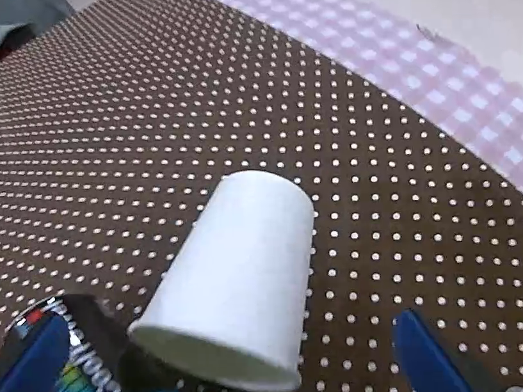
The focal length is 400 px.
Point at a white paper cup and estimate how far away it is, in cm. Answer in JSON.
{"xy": [225, 314], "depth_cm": 12.9}
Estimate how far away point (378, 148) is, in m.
0.23
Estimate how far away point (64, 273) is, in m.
0.23
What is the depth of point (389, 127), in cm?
23.7
